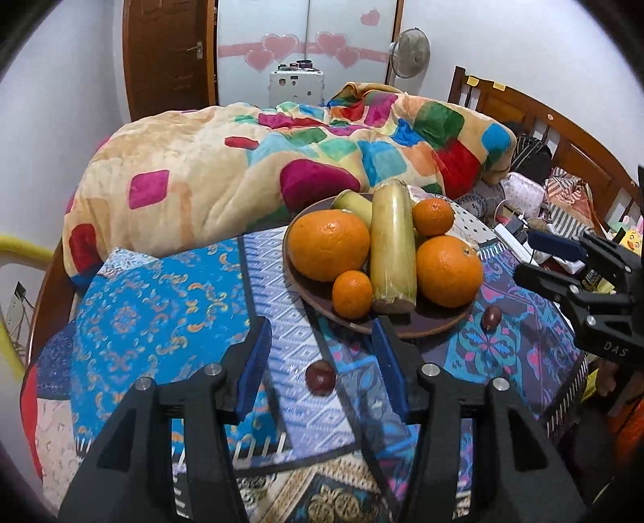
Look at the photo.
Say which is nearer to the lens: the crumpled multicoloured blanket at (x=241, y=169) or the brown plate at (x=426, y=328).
The brown plate.
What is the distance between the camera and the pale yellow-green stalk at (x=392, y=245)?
About 178 mm.
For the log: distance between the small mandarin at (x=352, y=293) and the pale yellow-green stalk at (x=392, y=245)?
About 49 mm.
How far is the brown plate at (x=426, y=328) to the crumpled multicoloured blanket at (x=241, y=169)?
About 419 mm.
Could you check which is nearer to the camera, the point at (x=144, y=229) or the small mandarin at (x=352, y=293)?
The small mandarin at (x=352, y=293).
